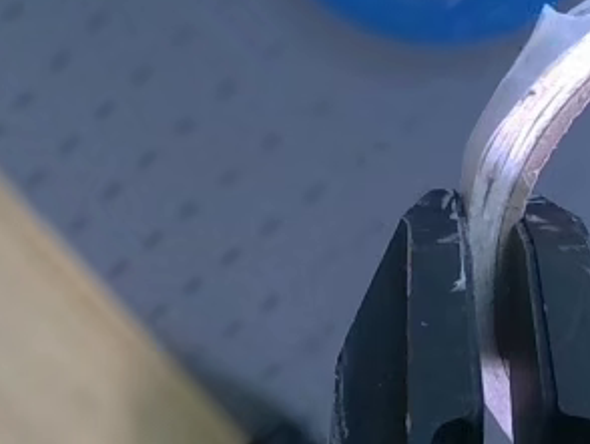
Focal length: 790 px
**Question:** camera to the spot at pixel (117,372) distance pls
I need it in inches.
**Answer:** approx. 12.9 inches

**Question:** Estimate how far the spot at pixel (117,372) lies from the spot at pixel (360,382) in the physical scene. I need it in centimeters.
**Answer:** approx. 25.6 centimeters

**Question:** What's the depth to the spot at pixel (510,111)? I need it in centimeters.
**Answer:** approx. 10.0 centimeters

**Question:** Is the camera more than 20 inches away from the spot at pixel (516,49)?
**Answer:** no

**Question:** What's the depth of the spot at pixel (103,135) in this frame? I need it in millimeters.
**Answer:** approx. 317 millimeters

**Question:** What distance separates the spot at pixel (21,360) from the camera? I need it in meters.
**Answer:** approx. 0.303 meters

